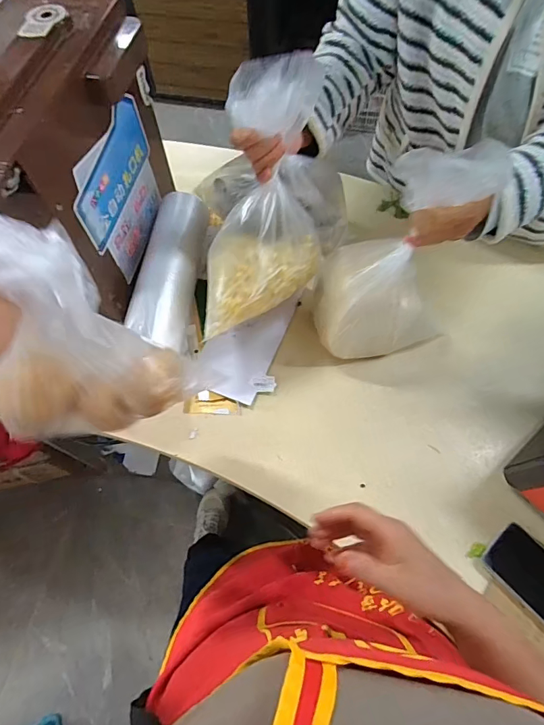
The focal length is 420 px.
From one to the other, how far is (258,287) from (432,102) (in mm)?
406

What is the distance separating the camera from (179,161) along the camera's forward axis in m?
0.856

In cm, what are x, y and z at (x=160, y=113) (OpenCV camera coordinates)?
(-31.6, -70.9, 119.3)

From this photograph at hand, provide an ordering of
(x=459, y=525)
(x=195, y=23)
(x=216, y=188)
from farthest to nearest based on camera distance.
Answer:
(x=195, y=23) → (x=216, y=188) → (x=459, y=525)

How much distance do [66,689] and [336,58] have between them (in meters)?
1.598

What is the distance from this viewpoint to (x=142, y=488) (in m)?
1.330

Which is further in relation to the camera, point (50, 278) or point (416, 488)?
point (416, 488)

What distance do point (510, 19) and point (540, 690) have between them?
2.375 ft

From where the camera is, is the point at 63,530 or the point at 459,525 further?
the point at 63,530

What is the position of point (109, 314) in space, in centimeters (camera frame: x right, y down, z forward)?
(-26.1, -7.7, 67.1)

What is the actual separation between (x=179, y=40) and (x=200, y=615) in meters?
2.365

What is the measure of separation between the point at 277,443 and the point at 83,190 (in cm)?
44.9

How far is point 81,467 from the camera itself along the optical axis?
1.311 meters

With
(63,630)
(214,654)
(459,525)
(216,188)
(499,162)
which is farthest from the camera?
(63,630)

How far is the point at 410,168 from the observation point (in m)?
0.455

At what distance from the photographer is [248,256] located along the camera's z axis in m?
0.622

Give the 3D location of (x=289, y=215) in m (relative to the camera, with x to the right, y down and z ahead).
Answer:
(0.025, -0.213, 0.607)

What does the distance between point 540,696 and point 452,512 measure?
0.278 m

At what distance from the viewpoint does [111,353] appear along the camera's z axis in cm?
39.9

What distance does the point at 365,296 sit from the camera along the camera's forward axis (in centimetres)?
59.5

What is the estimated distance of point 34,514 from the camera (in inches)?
50.00

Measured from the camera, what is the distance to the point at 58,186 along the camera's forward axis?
509 mm

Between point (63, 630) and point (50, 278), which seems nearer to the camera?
point (50, 278)
